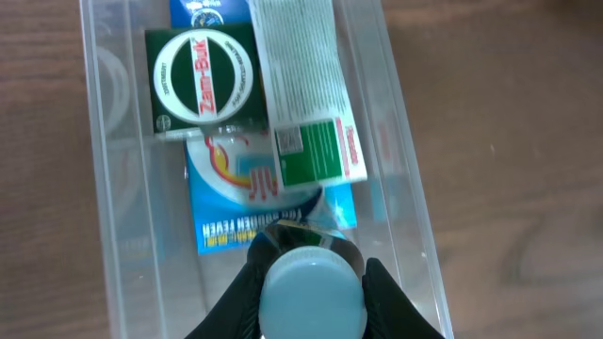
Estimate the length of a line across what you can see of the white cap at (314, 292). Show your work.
Real span: about 2.5 cm
Edges: (262, 292), (362, 292)
Apparent span = 362 - 262 = 100 px
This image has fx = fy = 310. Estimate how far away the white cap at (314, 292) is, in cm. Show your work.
Depth = focal length * real span / apparent span = 310 * 2.5 / 100 = 7.8 cm
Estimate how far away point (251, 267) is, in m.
0.087
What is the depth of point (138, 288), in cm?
20.7
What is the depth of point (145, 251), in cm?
21.0
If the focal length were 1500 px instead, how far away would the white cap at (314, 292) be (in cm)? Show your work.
Depth = focal length * real span / apparent span = 1500 * 2.5 / 100 = 37.5 cm
